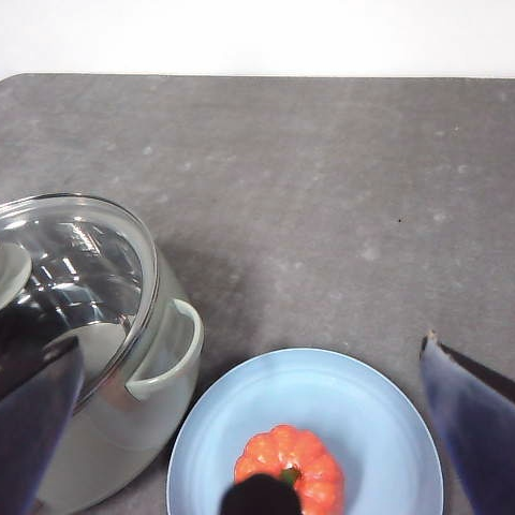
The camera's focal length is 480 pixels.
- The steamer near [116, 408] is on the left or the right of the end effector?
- left
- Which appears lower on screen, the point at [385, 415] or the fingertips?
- the point at [385, 415]
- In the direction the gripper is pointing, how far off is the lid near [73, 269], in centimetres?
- 30.2 centimetres
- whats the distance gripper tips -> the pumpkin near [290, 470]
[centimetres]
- 22.4 centimetres
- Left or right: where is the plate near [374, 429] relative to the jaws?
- right
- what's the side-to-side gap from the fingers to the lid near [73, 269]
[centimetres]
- 16.7 centimetres to the left
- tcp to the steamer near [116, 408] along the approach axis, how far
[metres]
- 0.145 metres
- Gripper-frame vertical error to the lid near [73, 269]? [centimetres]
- 10.3 centimetres down
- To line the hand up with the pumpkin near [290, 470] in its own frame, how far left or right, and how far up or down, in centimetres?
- 2.5 centimetres to the right, 17.7 centimetres down
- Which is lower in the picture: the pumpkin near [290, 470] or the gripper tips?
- the pumpkin near [290, 470]
